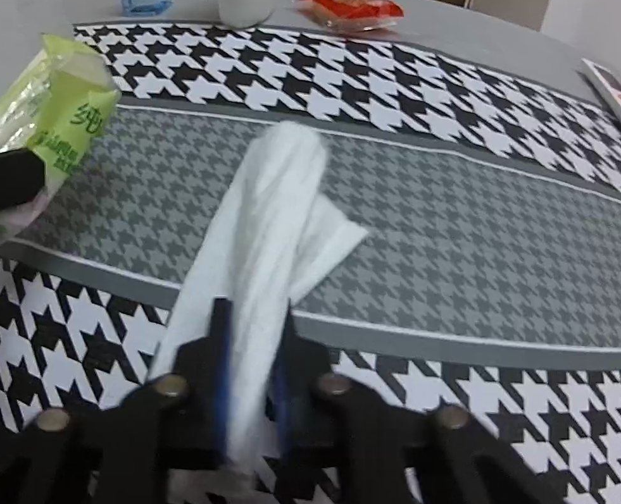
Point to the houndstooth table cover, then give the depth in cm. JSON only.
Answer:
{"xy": [503, 222], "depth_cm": 17.1}

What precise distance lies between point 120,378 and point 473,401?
12.0 cm

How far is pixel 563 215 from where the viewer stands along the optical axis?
179 mm

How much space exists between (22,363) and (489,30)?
458 millimetres

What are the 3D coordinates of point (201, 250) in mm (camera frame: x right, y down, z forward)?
(-40, 0, 140)

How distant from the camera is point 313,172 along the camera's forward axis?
0.444 feet

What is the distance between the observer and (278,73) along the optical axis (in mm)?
226

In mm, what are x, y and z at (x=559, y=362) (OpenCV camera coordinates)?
(104, 48, 132)

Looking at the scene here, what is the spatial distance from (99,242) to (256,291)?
8.1 centimetres

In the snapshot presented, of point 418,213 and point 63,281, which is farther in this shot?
point 418,213

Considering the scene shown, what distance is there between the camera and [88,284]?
0.429 feet

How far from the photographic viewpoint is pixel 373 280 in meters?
0.147

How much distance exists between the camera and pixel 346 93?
0.219m

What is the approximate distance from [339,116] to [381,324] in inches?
4.75

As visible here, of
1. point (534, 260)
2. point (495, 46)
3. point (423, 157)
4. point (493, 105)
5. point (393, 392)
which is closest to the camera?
point (393, 392)

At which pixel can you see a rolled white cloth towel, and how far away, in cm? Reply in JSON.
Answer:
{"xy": [263, 235], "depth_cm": 11.6}

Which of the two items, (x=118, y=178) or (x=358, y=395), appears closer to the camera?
(x=358, y=395)

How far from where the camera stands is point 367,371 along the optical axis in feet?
0.412

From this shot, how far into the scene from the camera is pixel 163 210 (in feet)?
0.508
